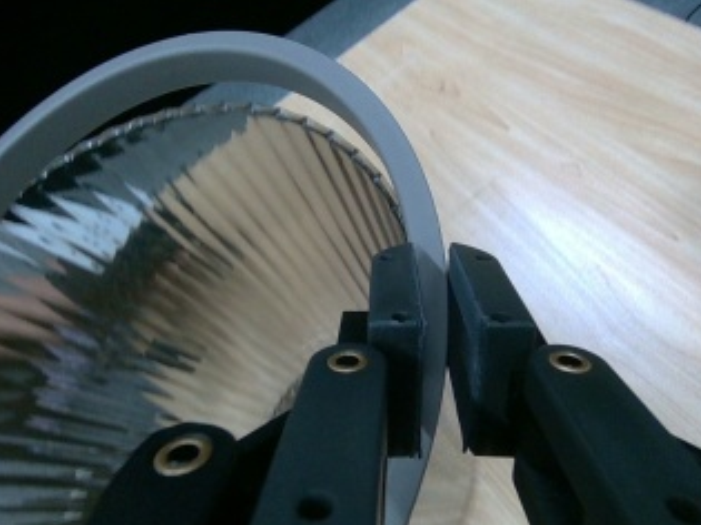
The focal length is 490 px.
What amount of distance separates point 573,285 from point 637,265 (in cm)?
5.0

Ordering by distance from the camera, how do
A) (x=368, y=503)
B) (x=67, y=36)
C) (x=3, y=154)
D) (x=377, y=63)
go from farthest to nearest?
(x=67, y=36)
(x=377, y=63)
(x=3, y=154)
(x=368, y=503)

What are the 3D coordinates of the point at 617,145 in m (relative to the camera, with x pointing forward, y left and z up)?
(0.404, -0.232, 0.101)

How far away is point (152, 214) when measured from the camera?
218 millimetres

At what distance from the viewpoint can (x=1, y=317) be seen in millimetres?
207

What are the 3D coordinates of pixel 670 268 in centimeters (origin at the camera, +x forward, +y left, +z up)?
(34.3, -23.8, -0.4)

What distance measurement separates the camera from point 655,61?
16.94 inches

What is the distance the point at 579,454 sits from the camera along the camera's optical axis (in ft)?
0.18

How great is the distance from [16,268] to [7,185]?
0.03 metres

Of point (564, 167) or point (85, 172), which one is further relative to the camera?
point (564, 167)

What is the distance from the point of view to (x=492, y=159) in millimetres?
440

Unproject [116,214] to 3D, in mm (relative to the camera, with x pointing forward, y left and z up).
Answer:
(215, 100, 21)

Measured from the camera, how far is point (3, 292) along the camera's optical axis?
0.21 meters

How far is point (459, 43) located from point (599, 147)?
207 mm

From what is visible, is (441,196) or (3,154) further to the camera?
(441,196)

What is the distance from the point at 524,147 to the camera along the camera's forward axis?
43.3 cm

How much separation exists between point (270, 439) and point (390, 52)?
21.87 inches

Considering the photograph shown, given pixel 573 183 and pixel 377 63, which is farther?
pixel 377 63

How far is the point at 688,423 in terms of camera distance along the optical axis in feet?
0.97

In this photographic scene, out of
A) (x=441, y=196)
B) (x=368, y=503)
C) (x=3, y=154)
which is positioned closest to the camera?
(x=368, y=503)

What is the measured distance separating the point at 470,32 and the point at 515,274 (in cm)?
30.2

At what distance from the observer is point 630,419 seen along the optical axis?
5.9cm

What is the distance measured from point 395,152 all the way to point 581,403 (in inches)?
3.61
